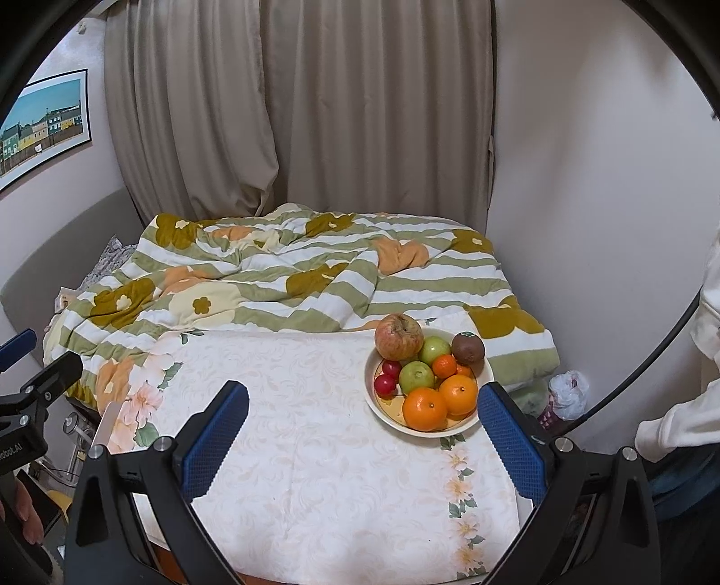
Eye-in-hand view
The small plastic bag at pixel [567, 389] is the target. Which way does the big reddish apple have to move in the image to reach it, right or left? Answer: right
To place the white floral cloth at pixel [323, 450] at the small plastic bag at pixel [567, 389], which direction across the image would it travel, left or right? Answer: right
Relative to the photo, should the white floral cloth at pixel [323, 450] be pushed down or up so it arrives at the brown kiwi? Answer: up
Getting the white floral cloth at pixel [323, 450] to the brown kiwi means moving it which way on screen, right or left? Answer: right
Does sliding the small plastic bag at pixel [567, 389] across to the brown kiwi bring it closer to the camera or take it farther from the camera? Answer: closer
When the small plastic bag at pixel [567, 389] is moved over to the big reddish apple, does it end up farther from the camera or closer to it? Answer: closer
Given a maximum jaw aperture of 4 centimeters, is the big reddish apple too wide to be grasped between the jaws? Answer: yes
